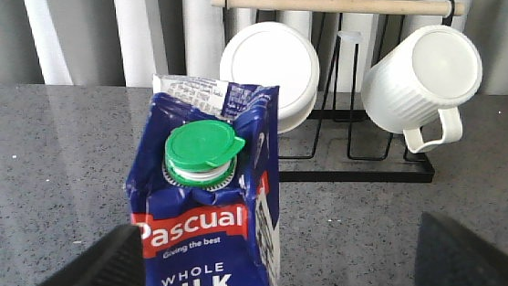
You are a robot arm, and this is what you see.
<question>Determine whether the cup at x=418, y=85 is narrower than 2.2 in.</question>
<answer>no</answer>
